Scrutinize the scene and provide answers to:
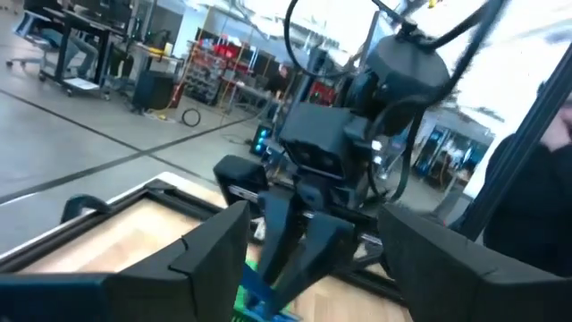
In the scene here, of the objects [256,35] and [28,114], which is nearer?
[28,114]

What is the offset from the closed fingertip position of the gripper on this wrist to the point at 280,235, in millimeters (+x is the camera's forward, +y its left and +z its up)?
(99, 16, -32)

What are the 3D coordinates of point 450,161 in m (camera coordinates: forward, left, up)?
(3.963, -2.227, 0.034)

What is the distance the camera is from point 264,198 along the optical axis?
22.4 centimetres

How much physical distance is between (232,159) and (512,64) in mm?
4468

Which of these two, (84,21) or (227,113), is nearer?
(84,21)

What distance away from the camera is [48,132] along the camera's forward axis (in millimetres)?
2622

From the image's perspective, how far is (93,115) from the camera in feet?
10.818

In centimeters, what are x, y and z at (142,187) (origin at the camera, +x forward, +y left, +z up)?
(69.8, 35.3, -5.7)

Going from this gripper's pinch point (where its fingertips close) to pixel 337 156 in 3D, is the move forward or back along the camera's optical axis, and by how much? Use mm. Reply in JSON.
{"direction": "forward", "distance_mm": 80}

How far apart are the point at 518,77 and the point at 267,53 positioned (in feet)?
11.103

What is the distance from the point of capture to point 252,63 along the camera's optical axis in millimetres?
4559

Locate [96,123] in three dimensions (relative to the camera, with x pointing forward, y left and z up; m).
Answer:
(3.133, 2.089, 0.437)

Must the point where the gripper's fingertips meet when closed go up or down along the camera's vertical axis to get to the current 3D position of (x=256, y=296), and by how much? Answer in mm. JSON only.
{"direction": "down", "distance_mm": 65}

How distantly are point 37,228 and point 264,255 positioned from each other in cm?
198.7

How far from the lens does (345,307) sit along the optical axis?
606 millimetres

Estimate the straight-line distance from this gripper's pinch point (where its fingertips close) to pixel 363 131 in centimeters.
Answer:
9.2

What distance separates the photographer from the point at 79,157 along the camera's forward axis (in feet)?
8.014

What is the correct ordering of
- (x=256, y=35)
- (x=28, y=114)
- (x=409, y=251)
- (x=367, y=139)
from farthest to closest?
(x=256, y=35) → (x=28, y=114) → (x=367, y=139) → (x=409, y=251)

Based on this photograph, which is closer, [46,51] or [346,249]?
[346,249]

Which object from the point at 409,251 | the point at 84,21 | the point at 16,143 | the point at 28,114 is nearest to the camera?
the point at 409,251

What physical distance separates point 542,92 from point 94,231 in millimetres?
904

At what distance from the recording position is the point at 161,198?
0.693 meters

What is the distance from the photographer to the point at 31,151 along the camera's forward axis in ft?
7.415

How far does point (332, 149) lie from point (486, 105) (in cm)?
437.3

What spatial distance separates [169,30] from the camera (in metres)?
4.258

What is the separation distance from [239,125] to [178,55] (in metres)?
1.489
